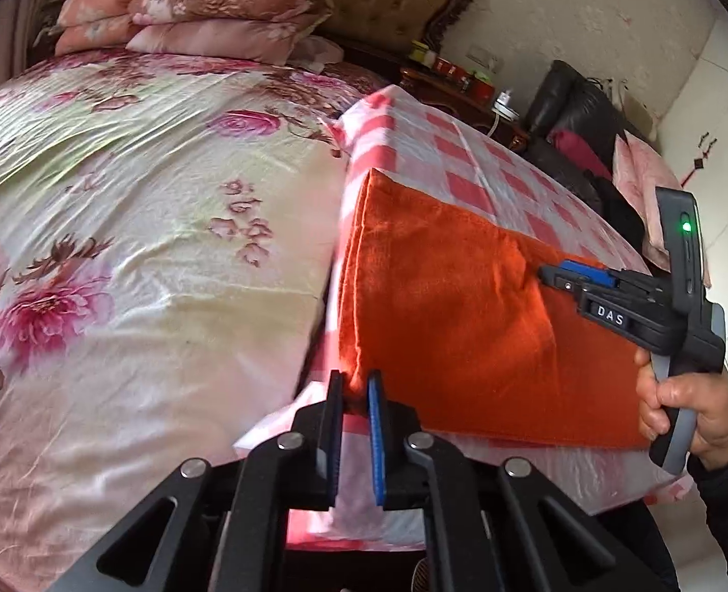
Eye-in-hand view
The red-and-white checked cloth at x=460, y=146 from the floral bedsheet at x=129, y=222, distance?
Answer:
roughly 444mm
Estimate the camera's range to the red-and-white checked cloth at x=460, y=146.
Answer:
roughly 400mm
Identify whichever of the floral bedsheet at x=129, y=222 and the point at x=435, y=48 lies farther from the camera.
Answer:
the point at x=435, y=48
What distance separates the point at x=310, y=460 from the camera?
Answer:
roughly 72mm
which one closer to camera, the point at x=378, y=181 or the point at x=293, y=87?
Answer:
the point at x=378, y=181
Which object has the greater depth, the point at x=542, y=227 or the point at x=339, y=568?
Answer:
the point at x=542, y=227
